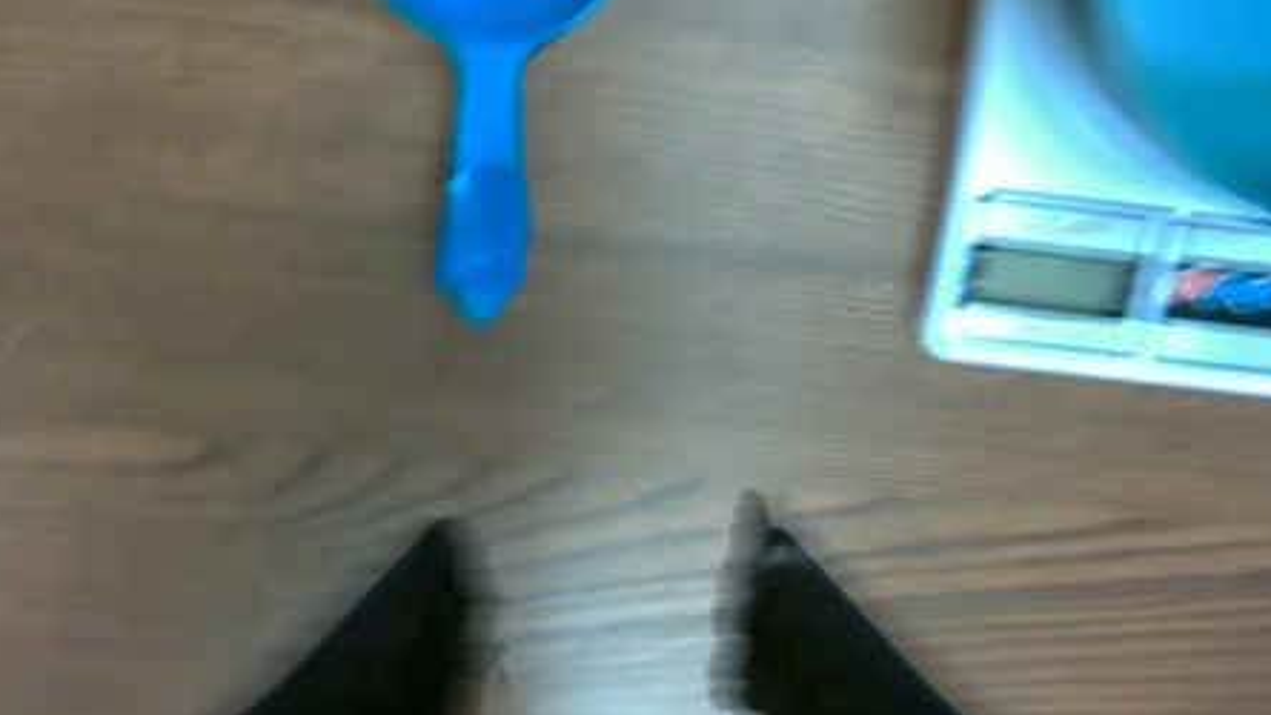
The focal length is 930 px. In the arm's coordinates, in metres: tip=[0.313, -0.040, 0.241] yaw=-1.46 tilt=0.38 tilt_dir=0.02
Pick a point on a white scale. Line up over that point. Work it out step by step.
White scale: at (1117, 275)
Going straight down, the gripper lands at: (593, 275)
Error right in the picture ≈ 0.188 m
Error up in the picture ≈ 0.003 m
Picture right, in the arm's axes = (cos(yaw), sin(yaw)) = (cos(-1.46), sin(-1.46)) = (0.111, -0.994)
Picture up, in the arm's axes = (-sin(yaw), cos(yaw)) = (0.994, 0.111)
Move = error right × picture right + error up × picture up = 0.188 × (0.111, -0.994) + 0.003 × (0.994, 0.111) = (0.024, -0.187) m
Target = tip + move = (0.313, -0.040) + (0.024, -0.187) = (0.337, -0.227) m
Distance to move = √(0.024² + (-0.187)²) = 0.189 m
Lined up before the move (within 0.02 m)? 0.189 ≥ 0.02, so no
